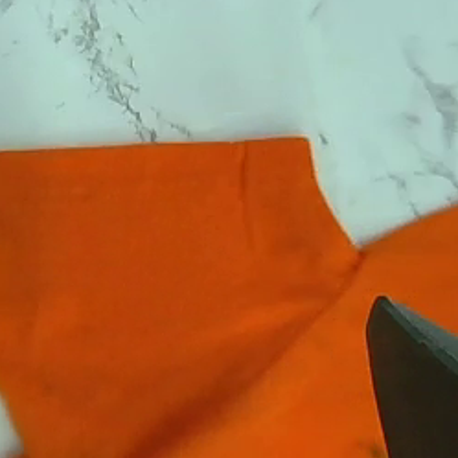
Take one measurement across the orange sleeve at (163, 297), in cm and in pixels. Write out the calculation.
Physical size ~ 12.2 cm
Opposite edges: (143, 145), (182, 429)
Size in pixels = sqrt((182 - 143)**2 + (429 - 145)**2) = 287 px
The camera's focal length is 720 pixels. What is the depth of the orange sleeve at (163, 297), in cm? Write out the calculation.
Distance from the camera = focal length * physical size / size in pixels = 720 * 12.2 / 287 = 30.6 cm
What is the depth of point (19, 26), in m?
0.312
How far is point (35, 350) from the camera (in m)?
0.295
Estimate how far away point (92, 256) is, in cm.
30.5
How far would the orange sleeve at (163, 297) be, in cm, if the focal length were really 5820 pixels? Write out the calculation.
Distance from the camera = focal length * physical size / size in pixels = 5820 * 12.2 / 287 = 247.4 cm
